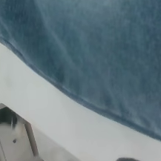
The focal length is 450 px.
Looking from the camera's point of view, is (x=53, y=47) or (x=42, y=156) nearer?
(x=53, y=47)

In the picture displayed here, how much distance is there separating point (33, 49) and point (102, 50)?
0.257ft

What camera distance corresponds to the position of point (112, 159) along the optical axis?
27.3 centimetres

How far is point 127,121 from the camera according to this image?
0.208 m

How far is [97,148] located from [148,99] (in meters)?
0.106

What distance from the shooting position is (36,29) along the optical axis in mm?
268

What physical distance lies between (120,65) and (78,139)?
11.9cm

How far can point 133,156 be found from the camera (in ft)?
0.821

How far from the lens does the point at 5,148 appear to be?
11.618 ft

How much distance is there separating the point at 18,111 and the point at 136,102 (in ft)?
0.739

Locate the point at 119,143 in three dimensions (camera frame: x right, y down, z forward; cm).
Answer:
(2.2, 3.6, 25.8)

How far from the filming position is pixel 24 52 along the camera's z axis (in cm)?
28.9

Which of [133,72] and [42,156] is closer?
[133,72]

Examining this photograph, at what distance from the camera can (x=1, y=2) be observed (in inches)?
11.20

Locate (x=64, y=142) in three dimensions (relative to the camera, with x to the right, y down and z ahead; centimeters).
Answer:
(-1.1, 4.6, 33.2)

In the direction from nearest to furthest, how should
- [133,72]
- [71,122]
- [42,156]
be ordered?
1. [133,72]
2. [71,122]
3. [42,156]

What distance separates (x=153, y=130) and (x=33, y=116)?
7.70 inches

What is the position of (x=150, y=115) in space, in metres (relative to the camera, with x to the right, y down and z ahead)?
(0.029, 0.014, 0.189)

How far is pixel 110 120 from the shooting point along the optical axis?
26.0cm

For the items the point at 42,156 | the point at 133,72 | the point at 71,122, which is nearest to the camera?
the point at 133,72

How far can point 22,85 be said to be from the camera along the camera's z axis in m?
0.370

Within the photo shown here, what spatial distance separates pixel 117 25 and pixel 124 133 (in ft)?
0.259
